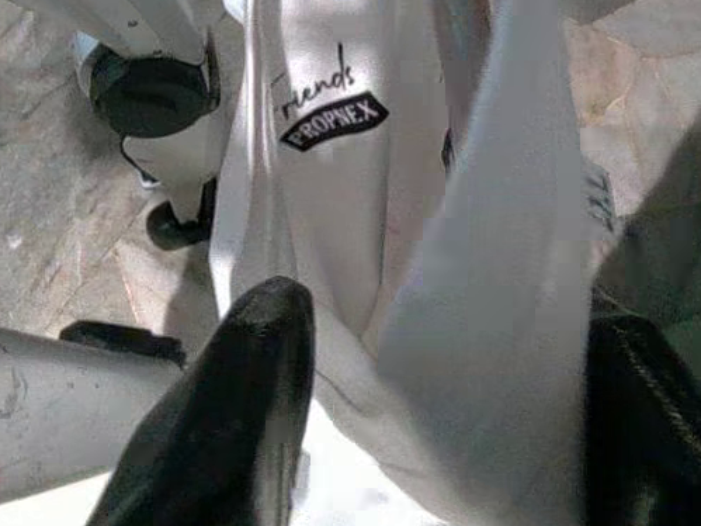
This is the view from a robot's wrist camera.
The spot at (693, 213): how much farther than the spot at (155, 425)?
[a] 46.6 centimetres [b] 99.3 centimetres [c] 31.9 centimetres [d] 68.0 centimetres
[d] 68.0 centimetres
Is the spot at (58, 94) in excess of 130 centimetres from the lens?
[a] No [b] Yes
[a] No
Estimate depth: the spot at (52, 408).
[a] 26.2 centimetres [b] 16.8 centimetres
[a] 26.2 centimetres
